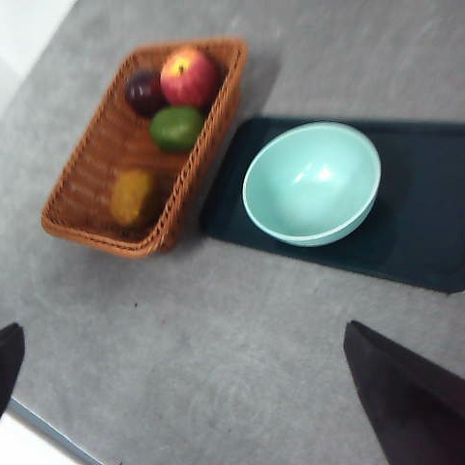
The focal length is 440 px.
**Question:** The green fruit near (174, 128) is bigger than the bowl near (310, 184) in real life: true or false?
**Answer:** False

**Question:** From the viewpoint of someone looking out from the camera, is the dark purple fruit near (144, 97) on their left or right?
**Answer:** Left

